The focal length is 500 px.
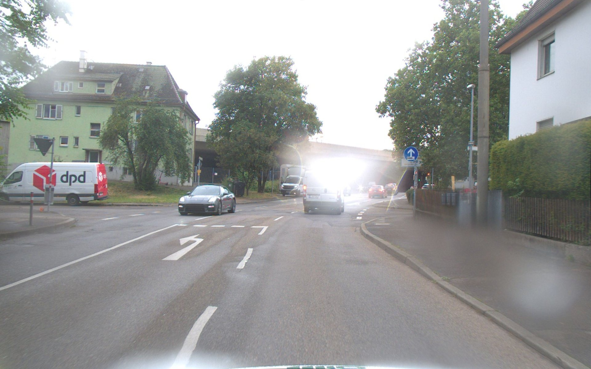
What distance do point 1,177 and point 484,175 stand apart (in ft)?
45.8

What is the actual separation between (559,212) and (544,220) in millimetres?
639

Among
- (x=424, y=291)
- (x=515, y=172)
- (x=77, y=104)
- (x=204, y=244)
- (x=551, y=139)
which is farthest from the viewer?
(x=77, y=104)

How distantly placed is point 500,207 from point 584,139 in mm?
3961

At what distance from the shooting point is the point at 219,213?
24358 millimetres

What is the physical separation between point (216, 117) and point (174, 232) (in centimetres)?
3812

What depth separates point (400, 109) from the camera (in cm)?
4238

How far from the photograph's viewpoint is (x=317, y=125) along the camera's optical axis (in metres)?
55.0

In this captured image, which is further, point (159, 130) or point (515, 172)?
point (159, 130)

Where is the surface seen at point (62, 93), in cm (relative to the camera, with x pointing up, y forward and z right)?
(814, 4830, -2316)

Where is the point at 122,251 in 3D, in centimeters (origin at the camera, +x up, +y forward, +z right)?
(-157, 1163, -415)

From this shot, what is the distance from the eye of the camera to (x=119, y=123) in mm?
38795

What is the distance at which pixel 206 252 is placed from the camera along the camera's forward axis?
456 inches

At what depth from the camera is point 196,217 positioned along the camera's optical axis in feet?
77.3

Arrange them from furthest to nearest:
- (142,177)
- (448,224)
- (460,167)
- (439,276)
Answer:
1. (142,177)
2. (460,167)
3. (448,224)
4. (439,276)

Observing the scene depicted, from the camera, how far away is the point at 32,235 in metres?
14.3

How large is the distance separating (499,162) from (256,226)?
899 cm

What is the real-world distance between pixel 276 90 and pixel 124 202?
2153 centimetres

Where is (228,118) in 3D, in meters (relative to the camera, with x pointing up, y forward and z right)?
(6.55, 54.56, -7.90)

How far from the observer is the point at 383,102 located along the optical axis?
1579 inches

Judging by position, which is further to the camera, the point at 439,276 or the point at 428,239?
the point at 428,239

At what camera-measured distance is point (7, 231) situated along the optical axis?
13.9 m

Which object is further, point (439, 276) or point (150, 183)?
point (150, 183)
